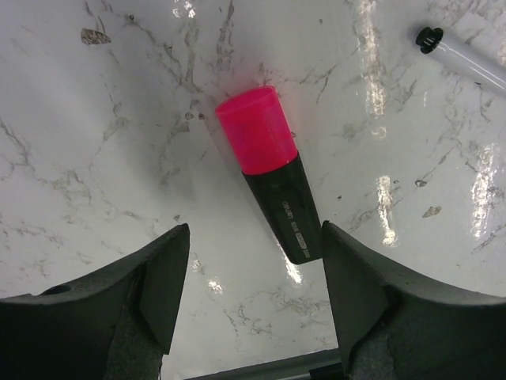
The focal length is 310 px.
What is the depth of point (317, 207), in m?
0.174
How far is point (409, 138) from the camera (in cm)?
15.0
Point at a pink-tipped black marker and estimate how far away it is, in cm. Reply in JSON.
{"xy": [251, 116], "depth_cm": 12.3}
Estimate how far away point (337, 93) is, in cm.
13.5
